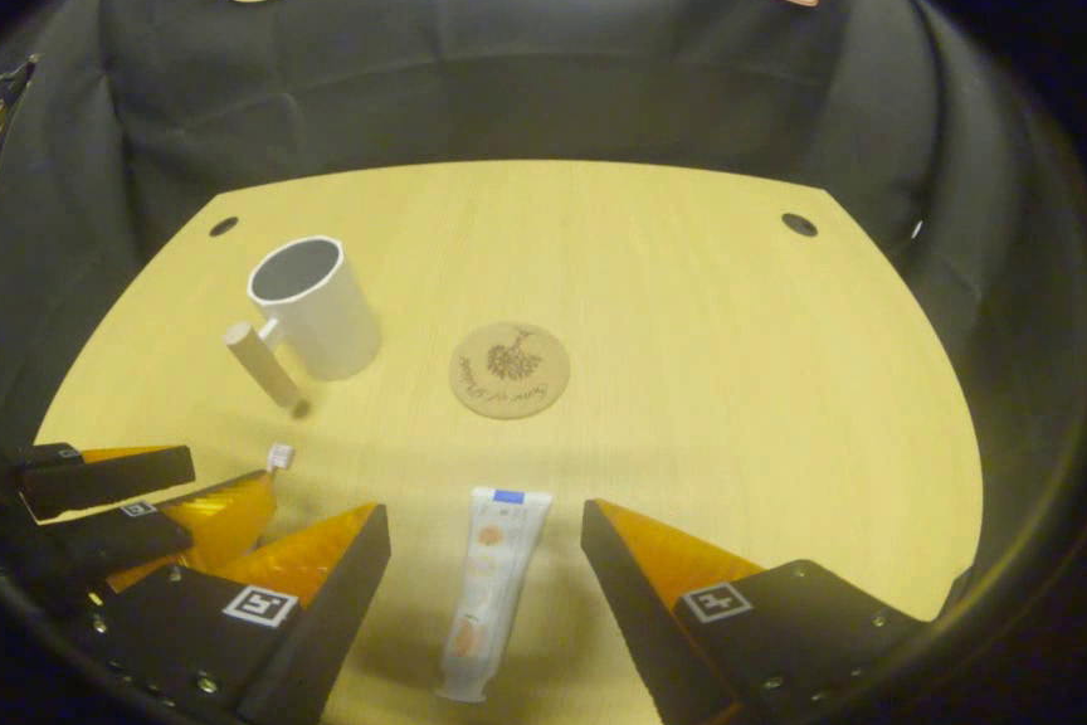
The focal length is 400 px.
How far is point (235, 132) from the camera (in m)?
0.590
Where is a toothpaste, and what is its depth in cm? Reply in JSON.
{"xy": [507, 511], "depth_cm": 20.7}
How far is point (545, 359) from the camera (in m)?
0.293
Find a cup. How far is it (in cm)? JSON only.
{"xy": [306, 295], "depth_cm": 22.3}
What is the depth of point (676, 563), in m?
0.090
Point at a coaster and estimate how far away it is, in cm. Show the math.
Pixel: (507, 364)
Opposite edges: (449, 370), (569, 370)
Span in the image = 569 - 449 = 120 px
Physical span ≈ 8.6 cm
Depth = focal length · physical span / span in the image = 400 · 8.6 / 120 = 28.7 cm
